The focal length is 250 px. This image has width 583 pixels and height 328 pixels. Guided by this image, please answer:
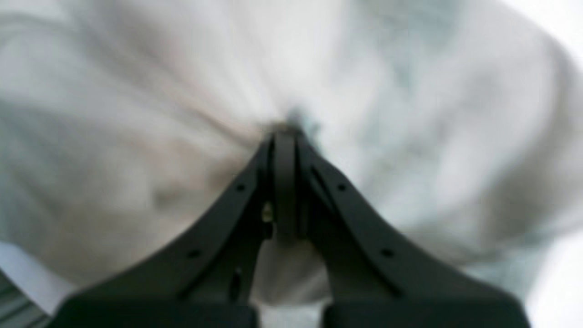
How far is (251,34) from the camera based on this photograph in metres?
0.114

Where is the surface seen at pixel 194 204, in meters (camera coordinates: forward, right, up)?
(0.127, -0.050, -0.021)

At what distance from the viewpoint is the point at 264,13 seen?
0.365ft

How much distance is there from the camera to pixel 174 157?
0.126m

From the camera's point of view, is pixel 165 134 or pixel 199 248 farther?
pixel 165 134

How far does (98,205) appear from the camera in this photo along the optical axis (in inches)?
5.16

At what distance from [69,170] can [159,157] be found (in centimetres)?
5.0

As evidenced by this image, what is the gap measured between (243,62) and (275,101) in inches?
0.91

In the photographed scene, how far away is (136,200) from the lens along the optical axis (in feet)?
0.425

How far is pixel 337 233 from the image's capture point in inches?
2.89

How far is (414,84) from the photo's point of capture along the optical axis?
11.1 cm

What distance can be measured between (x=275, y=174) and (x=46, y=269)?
0.153m

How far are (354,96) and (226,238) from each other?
85 millimetres

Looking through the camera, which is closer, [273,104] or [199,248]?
[199,248]

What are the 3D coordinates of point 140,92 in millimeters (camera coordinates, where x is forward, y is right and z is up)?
(123, -75, 35)

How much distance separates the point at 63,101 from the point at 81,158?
30mm

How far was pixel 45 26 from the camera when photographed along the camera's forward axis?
4.65 inches

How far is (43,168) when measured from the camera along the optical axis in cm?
13.0

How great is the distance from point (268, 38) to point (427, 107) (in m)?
0.079

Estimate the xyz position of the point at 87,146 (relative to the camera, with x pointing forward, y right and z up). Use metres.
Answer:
(0.127, -0.105, 0.009)

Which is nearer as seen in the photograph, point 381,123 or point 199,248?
point 199,248
